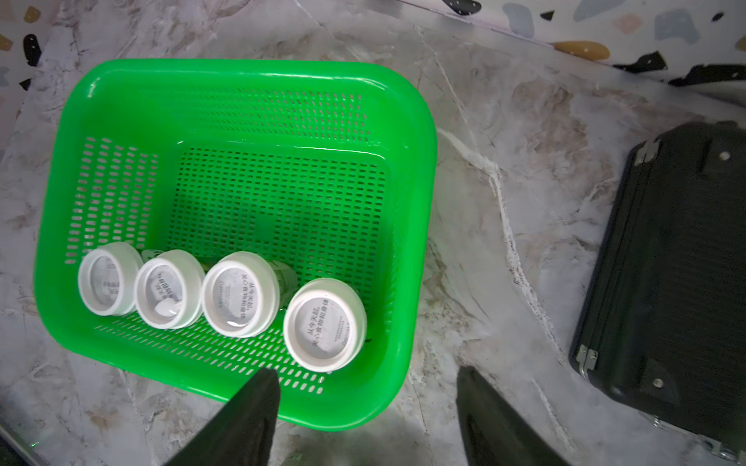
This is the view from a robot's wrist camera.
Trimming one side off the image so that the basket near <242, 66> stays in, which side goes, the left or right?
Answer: right
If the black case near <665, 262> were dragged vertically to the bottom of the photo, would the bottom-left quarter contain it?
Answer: no
